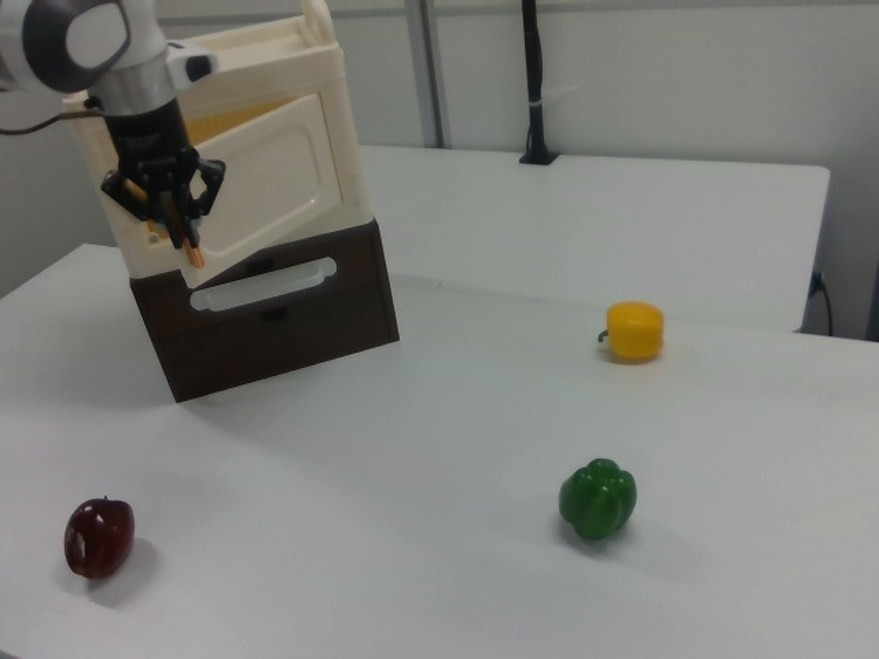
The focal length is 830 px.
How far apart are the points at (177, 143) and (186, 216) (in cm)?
9.5
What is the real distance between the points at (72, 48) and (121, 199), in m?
0.24
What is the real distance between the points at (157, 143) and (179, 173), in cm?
5.4
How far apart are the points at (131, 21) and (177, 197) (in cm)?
20.0
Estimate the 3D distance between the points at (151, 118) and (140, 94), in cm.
3.4
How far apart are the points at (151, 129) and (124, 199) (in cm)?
11.0
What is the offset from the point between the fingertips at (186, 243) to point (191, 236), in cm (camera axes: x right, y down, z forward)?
1.2, -0.6, -1.8
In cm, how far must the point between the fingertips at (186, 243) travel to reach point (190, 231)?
2.8
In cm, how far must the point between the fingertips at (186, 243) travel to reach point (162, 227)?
3.5
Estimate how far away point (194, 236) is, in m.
0.96
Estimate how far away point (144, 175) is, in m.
0.89
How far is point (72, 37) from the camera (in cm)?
69.4
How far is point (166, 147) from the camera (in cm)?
86.1
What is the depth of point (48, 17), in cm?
68.1
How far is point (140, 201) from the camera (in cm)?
94.1
